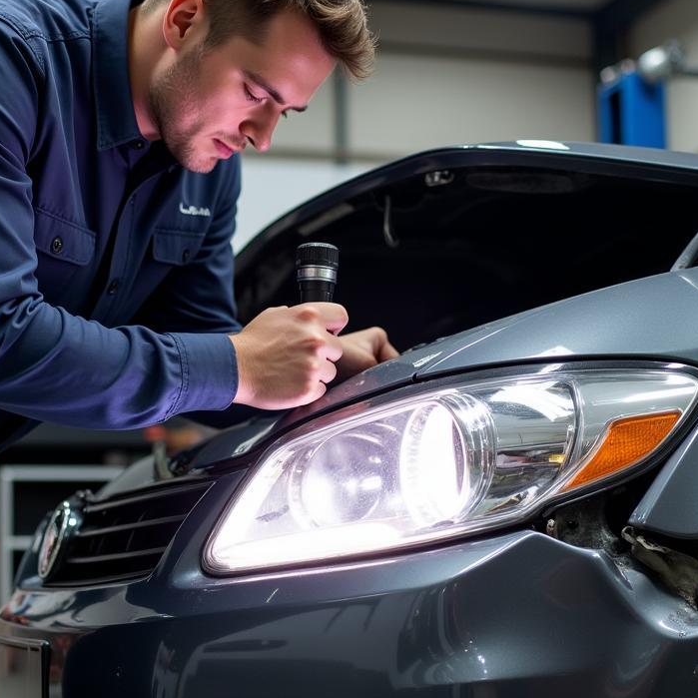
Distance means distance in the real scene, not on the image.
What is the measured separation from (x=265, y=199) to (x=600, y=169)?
806cm

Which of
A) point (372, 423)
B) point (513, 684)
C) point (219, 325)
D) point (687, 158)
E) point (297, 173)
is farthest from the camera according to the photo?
point (297, 173)

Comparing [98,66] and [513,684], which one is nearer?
[513,684]

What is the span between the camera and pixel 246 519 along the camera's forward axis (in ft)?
3.78

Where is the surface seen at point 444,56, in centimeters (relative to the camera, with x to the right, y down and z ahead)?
(81, -247, 1015)

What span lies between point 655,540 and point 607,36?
993cm

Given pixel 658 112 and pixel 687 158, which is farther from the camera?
pixel 658 112

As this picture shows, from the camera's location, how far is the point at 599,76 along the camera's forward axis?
10396mm

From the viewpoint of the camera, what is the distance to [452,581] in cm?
95

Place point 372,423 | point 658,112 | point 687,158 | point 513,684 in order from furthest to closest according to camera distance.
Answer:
point 658,112 → point 687,158 → point 372,423 → point 513,684

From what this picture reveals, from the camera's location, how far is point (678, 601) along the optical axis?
0.98m

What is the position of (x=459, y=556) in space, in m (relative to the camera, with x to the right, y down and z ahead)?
(0.09, 0.17, 0.97)

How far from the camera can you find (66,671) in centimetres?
123

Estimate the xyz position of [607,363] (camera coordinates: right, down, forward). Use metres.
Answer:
(0.22, 0.01, 1.04)

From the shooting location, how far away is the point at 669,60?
5303mm

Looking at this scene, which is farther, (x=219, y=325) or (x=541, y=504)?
(x=219, y=325)

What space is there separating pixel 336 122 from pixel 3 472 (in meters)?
5.54

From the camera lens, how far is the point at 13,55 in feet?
4.18

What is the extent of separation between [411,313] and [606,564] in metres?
1.03

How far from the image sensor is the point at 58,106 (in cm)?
134

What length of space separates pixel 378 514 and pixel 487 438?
0.40 feet

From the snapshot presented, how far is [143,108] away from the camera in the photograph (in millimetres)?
1469

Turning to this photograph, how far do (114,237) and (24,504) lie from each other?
372cm
